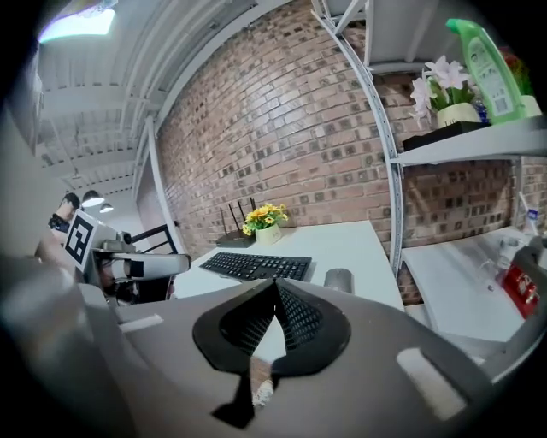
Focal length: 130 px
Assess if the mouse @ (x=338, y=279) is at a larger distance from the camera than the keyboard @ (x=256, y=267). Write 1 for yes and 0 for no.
0

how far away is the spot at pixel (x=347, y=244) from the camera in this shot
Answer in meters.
0.405 meters

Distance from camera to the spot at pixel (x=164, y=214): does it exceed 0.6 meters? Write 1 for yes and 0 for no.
1

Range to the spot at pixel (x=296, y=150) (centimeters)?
59.8 centimeters

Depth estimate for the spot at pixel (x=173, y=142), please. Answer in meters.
1.146 meters

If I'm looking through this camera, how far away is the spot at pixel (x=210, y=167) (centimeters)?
92.6 centimeters

